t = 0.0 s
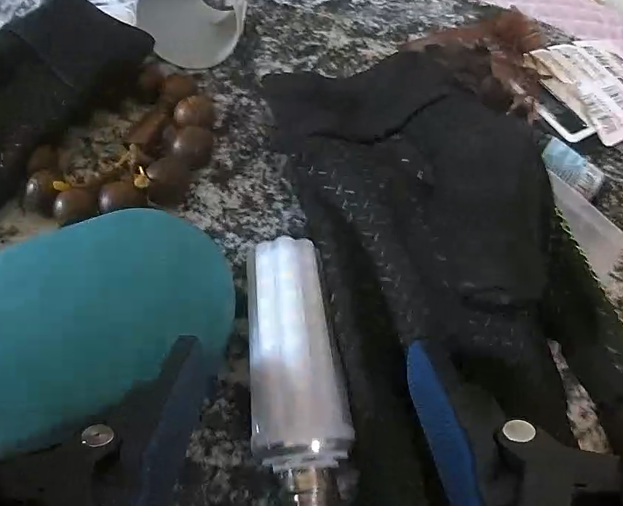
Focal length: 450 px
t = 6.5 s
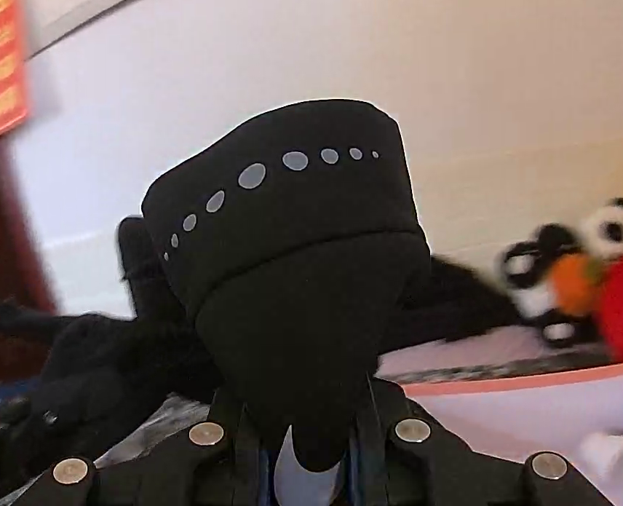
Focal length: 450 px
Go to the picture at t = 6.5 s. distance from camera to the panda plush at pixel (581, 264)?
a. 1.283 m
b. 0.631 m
b
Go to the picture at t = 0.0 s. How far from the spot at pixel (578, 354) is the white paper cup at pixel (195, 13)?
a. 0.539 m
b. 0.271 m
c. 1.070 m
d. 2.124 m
b
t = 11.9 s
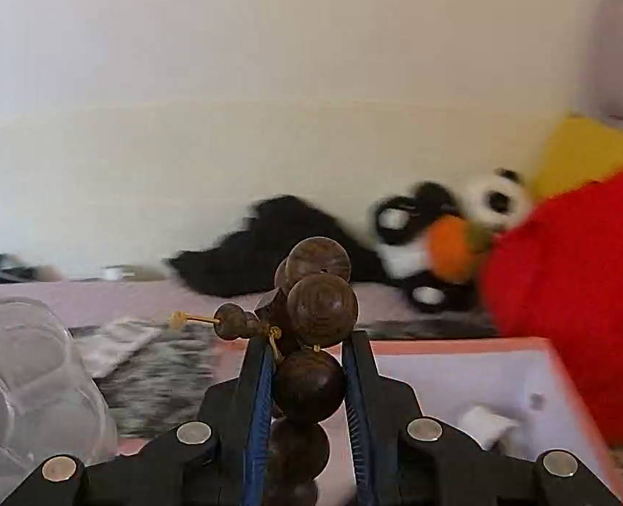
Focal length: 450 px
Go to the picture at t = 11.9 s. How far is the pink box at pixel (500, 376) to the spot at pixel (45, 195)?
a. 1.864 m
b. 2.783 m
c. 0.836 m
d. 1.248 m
c
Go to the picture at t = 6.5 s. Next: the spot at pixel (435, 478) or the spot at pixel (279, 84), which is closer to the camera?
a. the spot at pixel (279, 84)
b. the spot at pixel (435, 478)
b
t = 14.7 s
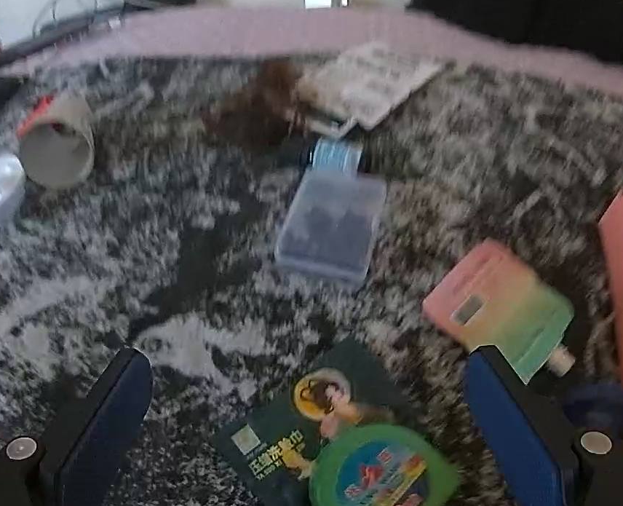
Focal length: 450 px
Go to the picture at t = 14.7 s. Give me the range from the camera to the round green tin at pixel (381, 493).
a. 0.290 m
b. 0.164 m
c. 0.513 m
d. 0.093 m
b
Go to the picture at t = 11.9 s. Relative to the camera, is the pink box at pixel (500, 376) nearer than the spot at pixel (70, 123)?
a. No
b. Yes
b
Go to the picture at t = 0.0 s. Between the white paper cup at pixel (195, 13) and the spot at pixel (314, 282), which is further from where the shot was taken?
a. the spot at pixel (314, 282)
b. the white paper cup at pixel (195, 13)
b
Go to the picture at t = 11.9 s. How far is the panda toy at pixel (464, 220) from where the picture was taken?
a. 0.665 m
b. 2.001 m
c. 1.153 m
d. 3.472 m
a
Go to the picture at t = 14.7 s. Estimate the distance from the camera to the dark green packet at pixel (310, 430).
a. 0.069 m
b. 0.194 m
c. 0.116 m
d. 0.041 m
b
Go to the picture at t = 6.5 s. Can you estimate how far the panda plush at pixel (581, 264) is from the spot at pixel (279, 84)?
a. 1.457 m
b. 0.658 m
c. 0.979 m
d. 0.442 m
b
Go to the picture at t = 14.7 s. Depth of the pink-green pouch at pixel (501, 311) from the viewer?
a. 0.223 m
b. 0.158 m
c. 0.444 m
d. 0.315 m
a
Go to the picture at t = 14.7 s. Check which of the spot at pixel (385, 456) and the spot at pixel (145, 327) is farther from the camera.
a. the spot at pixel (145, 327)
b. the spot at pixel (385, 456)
a
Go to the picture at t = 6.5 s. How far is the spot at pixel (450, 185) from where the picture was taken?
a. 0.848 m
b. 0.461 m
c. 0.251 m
a
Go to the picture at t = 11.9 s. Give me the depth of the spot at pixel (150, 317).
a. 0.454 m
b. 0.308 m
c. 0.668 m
c
